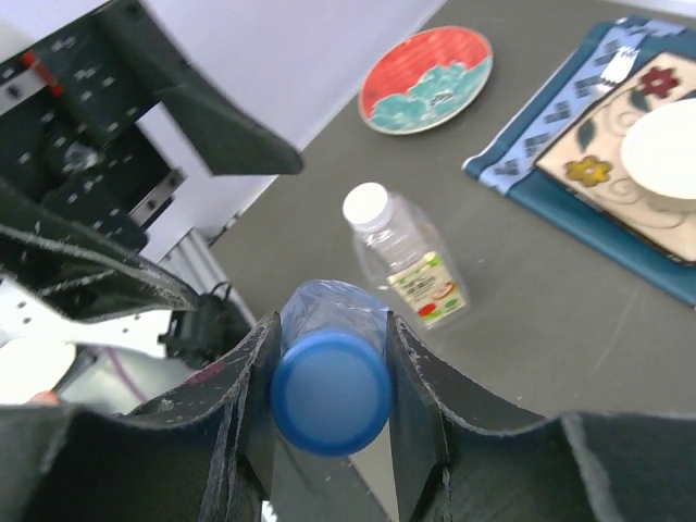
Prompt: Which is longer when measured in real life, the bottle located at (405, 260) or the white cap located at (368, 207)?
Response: bottle

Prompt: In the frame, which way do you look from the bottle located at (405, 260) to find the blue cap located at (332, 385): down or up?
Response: down

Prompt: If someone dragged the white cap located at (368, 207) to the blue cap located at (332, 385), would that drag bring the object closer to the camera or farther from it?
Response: closer

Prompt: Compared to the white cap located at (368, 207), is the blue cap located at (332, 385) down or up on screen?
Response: down

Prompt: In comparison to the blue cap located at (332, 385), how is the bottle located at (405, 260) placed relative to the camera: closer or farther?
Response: farther

